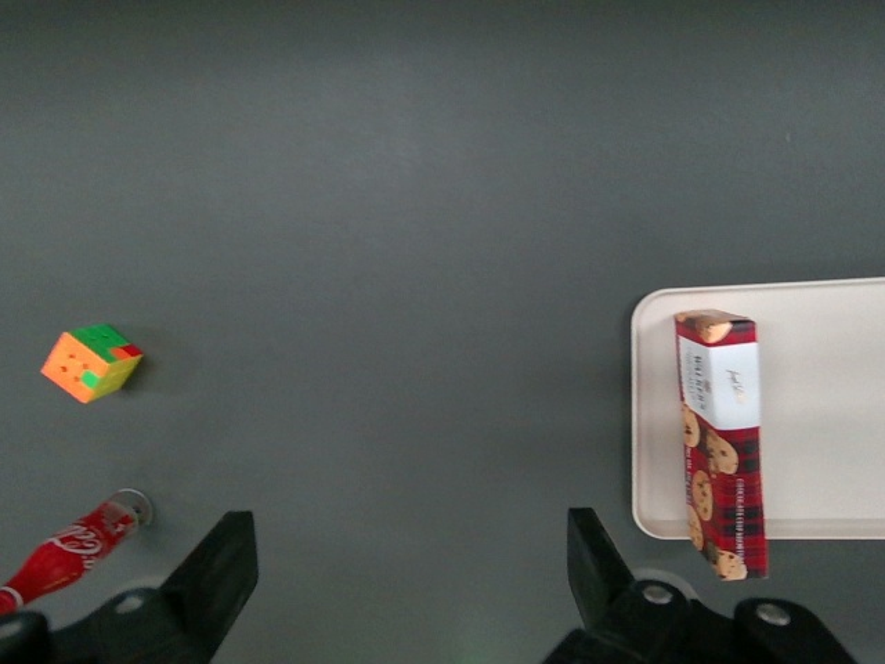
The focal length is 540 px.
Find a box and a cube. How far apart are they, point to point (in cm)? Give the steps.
Box: at (721, 440), depth ≈ 45.7 cm
Cube: at (91, 361), depth ≈ 56.0 cm
Offset across the image ≈ 61.1 cm
Depth offset = 56.0 - 45.7 = 10.3 cm
Distance = √(offset across the image² + depth offset²) = √(61.1² + 10.3²) = 62.0 cm
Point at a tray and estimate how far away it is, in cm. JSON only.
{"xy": [830, 313], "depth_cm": 50.5}
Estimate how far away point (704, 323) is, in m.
0.460
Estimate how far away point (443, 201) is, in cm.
53.1
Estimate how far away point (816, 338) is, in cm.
51.1
